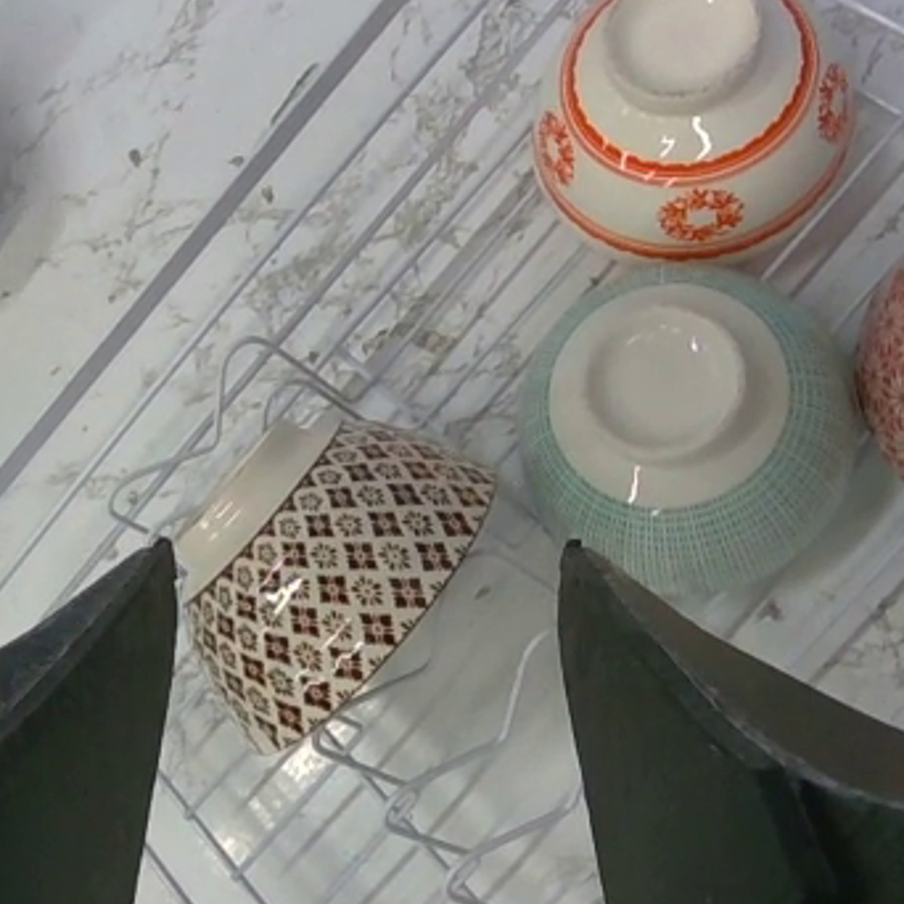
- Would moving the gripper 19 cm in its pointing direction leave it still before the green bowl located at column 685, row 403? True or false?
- False.
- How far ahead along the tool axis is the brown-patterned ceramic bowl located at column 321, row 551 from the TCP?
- 7.8 cm.
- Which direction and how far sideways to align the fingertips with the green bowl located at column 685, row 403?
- Right by 9.2 cm.
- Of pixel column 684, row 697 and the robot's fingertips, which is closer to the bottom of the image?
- Pixel column 684, row 697.
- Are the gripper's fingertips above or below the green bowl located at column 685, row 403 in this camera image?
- Below.
